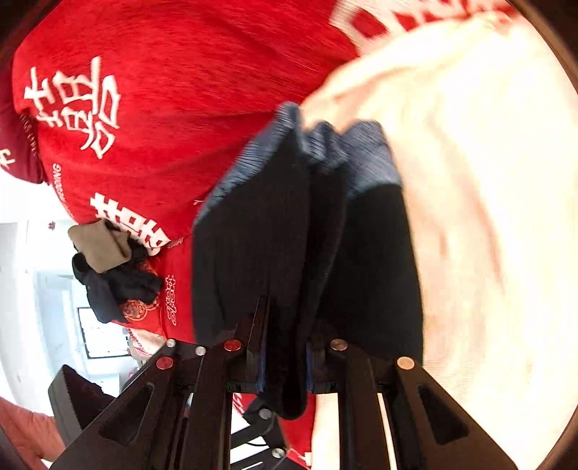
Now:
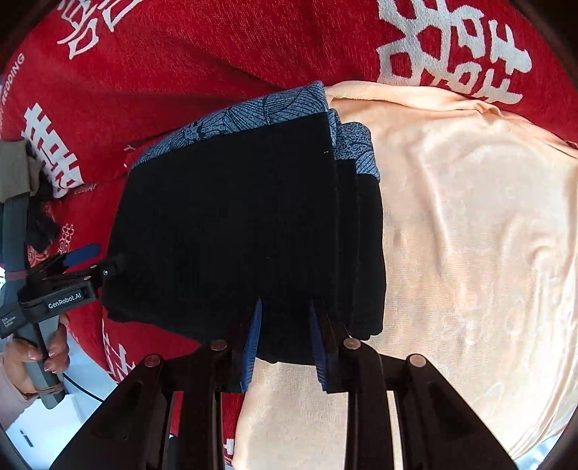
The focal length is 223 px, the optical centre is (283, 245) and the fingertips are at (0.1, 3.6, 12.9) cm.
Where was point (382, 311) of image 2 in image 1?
[421, 332]
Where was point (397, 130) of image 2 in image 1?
[413, 102]
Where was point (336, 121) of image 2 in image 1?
[325, 133]
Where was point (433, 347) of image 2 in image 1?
[495, 376]
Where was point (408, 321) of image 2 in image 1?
[464, 347]
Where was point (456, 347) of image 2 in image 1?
[523, 375]
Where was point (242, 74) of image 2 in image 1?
[241, 116]
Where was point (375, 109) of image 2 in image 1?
[378, 89]
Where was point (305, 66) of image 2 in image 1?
[285, 80]
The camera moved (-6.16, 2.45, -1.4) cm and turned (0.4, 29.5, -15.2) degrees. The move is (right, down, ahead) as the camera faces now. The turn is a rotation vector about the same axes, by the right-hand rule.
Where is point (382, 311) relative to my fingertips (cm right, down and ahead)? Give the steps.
Same point in image 1: (421, 332)
Lens distortion: too large to triangulate
Depth ≈ 13.4 cm
Right of the camera ≈ 6.7 cm
Down from the camera ≈ 4.4 cm
Offset = (right, down, depth) − fingertips = (6.7, 4.4, 13.4) − (0.1, 3.6, 12.9) = (6.6, 0.8, 0.5) cm
Between the fingers? no
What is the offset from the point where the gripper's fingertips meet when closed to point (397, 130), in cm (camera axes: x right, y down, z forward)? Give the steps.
Same point in image 1: (413, 102)
Lens distortion: too large to triangulate
Depth ≈ 17.5 cm
Right of the camera ≈ 11.1 cm
Down from the camera ≈ -11.2 cm
Offset = (right, down, depth) − fingertips = (11.1, -11.2, 17.5) − (0.1, 3.6, 12.9) = (11.0, -14.8, 4.6) cm
Between the fingers? no
